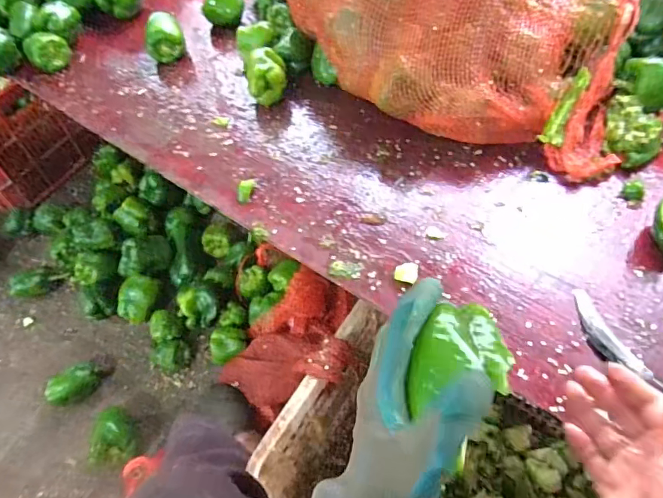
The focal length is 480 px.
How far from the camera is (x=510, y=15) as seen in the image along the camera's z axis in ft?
2.088

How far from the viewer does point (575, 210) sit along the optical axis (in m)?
0.614

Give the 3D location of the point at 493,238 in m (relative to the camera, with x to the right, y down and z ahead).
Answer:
(0.201, -0.013, 0.595)

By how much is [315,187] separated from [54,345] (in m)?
0.614

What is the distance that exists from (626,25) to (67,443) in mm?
1060

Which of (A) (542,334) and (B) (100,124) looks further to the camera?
(B) (100,124)

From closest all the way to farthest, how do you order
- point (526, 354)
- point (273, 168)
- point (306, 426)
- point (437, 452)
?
point (437, 452) < point (526, 354) < point (306, 426) < point (273, 168)

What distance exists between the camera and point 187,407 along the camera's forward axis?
33.63 inches

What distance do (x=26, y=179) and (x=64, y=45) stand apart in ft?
1.142

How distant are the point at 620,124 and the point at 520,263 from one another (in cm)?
26.8

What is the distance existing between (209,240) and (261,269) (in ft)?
0.430

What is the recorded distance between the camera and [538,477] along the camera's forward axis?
27.83 inches

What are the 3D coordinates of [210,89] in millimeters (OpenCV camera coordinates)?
(-206, -272, 819)

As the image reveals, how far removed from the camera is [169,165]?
72.0 cm

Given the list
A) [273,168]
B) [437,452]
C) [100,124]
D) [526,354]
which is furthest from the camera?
[100,124]

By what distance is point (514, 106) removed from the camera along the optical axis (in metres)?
0.635

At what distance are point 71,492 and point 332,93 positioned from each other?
0.762 m

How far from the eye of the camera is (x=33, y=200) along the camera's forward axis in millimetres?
1083

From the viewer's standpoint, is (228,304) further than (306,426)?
Yes

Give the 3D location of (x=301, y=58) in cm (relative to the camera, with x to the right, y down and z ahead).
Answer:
(-5.0, -31.3, 79.2)

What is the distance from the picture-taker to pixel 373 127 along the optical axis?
735 millimetres

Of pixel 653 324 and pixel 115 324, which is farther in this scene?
pixel 115 324

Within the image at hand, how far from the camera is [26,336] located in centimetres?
89.1
